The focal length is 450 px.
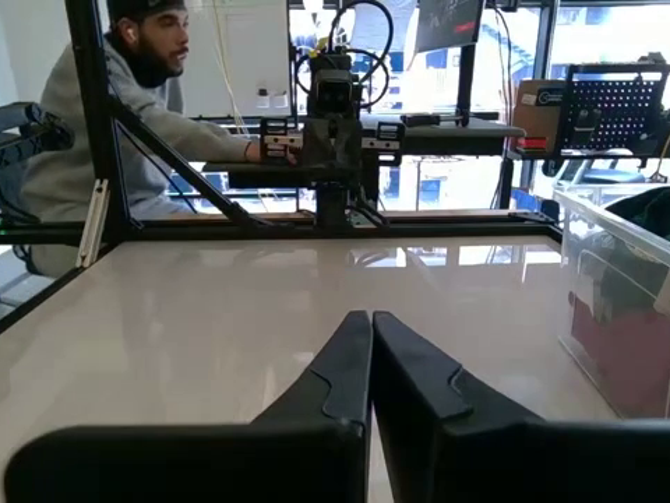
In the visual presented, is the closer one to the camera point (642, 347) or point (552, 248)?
point (642, 347)

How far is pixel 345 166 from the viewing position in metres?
0.699

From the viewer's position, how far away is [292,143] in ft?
1.943

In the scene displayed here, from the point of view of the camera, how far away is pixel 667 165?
270.3 cm

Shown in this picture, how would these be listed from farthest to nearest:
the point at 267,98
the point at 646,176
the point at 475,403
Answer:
the point at 267,98, the point at 646,176, the point at 475,403

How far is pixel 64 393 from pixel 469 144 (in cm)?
96.0

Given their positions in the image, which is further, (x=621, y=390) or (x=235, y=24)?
(x=235, y=24)

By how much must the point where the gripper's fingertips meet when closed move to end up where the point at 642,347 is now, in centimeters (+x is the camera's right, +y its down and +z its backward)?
(20.5, 4.7, -21.3)

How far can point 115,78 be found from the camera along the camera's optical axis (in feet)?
2.287

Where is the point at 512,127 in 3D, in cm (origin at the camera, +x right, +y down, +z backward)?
(42.4, -29.4, -110.5)

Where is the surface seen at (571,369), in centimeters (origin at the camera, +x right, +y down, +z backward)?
(21.5, 10.7, -41.9)

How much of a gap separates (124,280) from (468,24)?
86.7 cm

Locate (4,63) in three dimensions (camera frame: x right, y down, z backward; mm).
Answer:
(-1920, -1092, -2659)

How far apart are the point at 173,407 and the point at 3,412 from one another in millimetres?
133

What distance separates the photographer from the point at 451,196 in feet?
10.584

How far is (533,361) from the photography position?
43.1 cm

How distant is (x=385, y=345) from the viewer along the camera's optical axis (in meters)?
0.088

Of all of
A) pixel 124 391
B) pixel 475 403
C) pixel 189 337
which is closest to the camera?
pixel 475 403

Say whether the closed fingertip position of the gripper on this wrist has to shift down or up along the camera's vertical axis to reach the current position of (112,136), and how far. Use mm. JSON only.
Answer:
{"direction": "up", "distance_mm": 191}

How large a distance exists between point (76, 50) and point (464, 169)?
2.812 metres

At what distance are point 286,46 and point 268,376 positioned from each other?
8.659 feet

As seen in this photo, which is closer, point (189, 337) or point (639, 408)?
point (639, 408)

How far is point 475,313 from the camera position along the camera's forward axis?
519mm

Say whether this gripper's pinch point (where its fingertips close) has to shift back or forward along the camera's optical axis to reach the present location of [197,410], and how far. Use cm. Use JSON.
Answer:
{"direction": "forward", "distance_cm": 25.4}

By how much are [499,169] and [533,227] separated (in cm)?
206.2

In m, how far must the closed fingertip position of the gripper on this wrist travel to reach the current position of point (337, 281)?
0.493

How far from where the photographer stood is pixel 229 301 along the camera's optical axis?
1.793 feet
